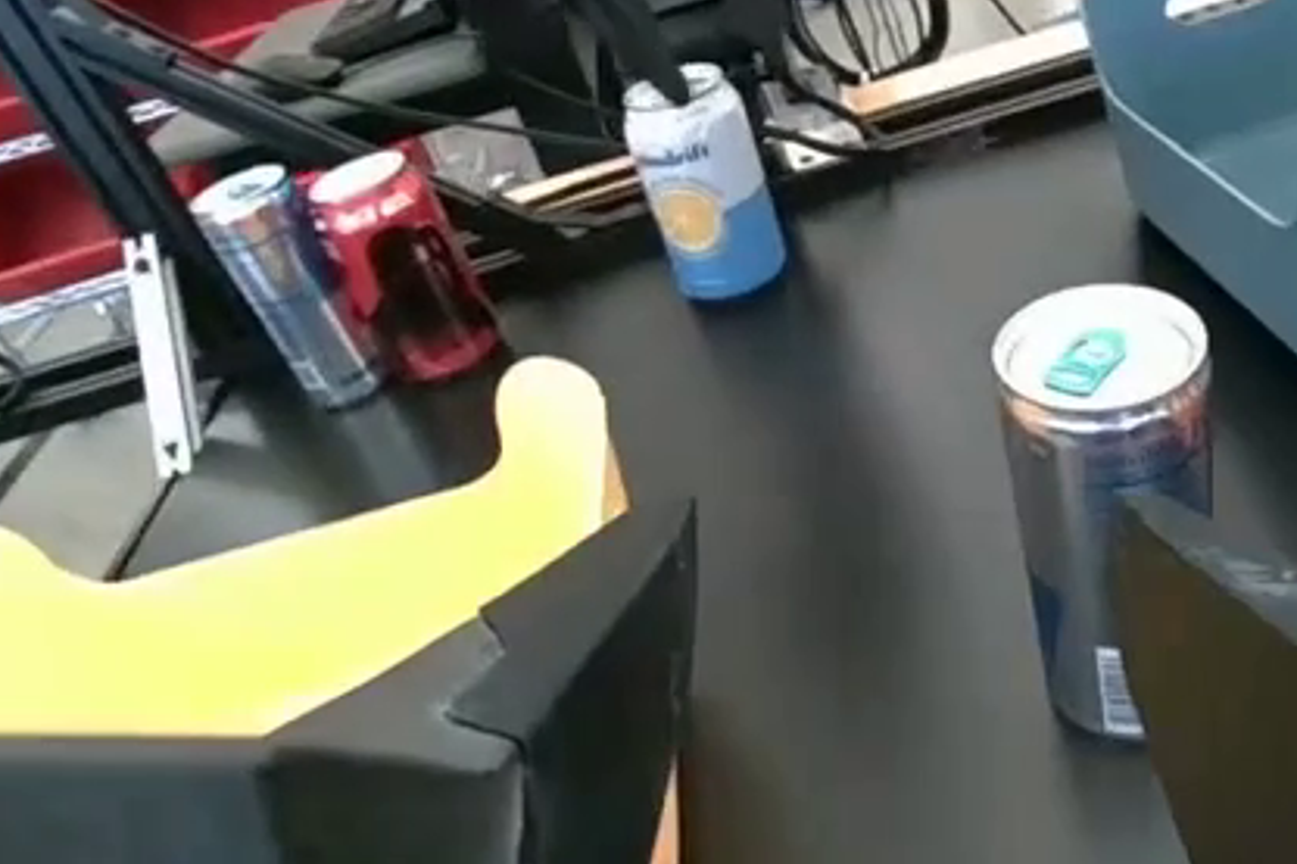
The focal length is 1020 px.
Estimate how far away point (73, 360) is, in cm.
71.7
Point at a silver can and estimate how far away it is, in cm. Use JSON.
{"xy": [250, 213], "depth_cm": 53.2}
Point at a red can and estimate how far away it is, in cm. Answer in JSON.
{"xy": [403, 266], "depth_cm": 55.6}
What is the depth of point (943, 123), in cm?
68.6
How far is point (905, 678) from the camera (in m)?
0.352
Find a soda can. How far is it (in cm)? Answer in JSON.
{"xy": [1105, 347], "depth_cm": 25.8}
